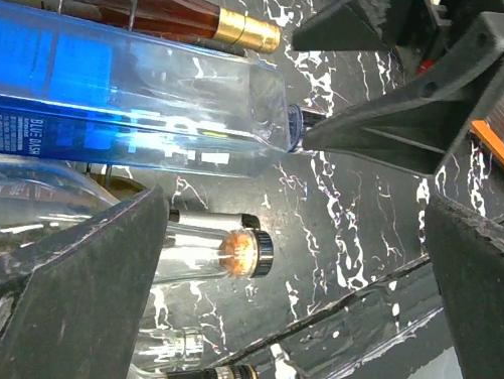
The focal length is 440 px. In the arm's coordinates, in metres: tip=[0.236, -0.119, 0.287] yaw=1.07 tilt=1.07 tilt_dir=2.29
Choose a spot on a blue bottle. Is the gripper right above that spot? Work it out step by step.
Blue bottle: pixel (81, 97)
Where the gripper would land: (127, 186)
Offset right in the image ~ -0.056 m
Offset up in the image ~ 0.044 m
Image right, in the arm's axes = (cos(yaw), sin(yaw)) = (cos(1.07), sin(1.07)) = (0.480, 0.877)
Image up, in the arm's axes = (-sin(yaw), cos(yaw)) = (-0.877, 0.480)
Move = offset right * image right + offset up * image up = -0.056 * (0.480, 0.877) + 0.044 * (-0.877, 0.480) = (-0.065, -0.028) m
Target = tip + move = (0.236, -0.119) + (-0.065, -0.028) = (0.171, -0.147) m
Distance to move = sqrt((-0.065)**2 + (-0.028)**2) = 0.071 m
Lined up (within 0.02 m)? 0.071 >= 0.02, so no
